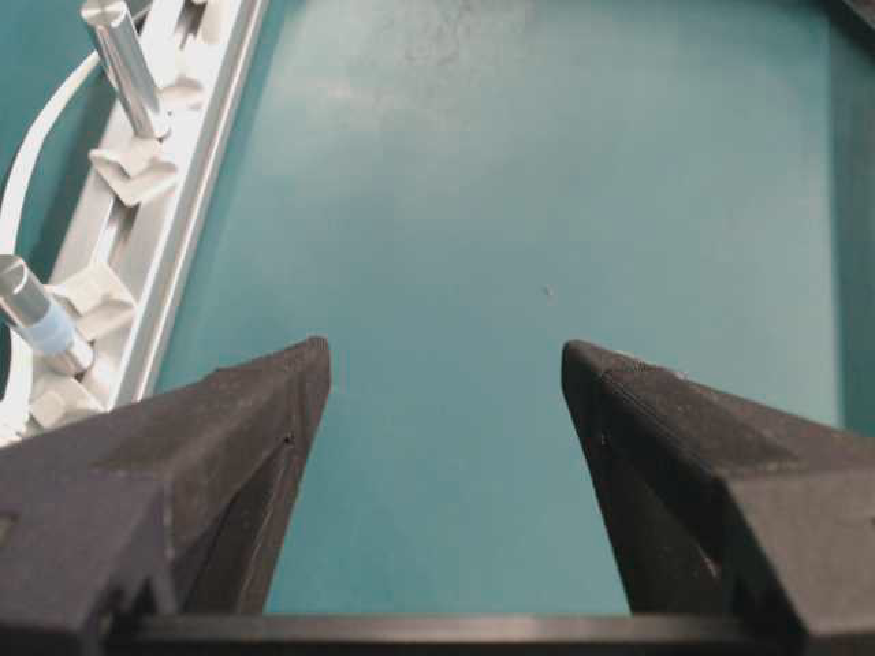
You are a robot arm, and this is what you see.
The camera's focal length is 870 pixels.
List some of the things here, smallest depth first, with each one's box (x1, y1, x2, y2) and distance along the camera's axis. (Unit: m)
1. metal cylinder: [0, 254, 93, 376]; 0.203 m
2. metal cylinder: [81, 0, 170, 138]; 0.229 m
3. white plastic v-block: [30, 373, 104, 430]; 0.231 m
4. white plastic v-block: [49, 262, 135, 342]; 0.242 m
5. white plastic v-block: [89, 137, 178, 206]; 0.260 m
6. aluminum rail: [7, 0, 269, 436]; 0.275 m

